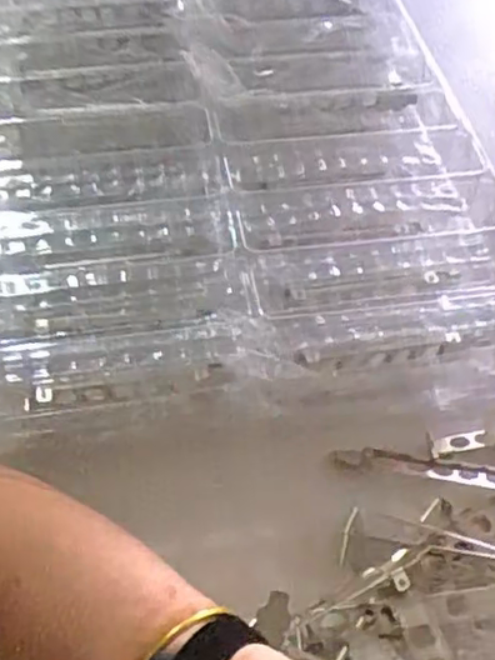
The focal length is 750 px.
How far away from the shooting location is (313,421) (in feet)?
1.511

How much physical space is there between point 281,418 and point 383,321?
0.084 m

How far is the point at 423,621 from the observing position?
376mm

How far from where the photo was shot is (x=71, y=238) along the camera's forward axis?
1.595ft

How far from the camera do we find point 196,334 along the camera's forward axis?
43.1cm

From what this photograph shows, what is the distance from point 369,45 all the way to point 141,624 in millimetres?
471

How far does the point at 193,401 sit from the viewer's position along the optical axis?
0.453m

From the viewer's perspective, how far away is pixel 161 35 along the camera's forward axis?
59.3 centimetres

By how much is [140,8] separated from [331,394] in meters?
0.356

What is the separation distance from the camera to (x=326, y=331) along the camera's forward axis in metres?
0.430

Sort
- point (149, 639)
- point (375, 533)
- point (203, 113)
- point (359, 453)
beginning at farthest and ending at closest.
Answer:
point (203, 113), point (359, 453), point (375, 533), point (149, 639)

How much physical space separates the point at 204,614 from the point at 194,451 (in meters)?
0.157

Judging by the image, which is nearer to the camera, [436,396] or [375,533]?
[375,533]

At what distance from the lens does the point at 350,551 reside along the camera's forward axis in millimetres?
413

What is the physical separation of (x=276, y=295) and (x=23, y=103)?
0.228m

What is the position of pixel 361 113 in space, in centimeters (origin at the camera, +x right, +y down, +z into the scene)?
(8.6, -15.9, 57.9)

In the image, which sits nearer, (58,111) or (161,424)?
(161,424)

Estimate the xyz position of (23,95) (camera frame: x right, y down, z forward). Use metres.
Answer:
(-0.154, -0.160, 0.558)

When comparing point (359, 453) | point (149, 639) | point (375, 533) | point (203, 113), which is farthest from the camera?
point (203, 113)

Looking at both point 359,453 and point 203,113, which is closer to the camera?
point 359,453

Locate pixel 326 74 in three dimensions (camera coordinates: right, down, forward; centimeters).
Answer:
(5.9, -18.6, 57.9)

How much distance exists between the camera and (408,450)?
0.466 m

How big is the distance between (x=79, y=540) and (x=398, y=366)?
22.0 centimetres
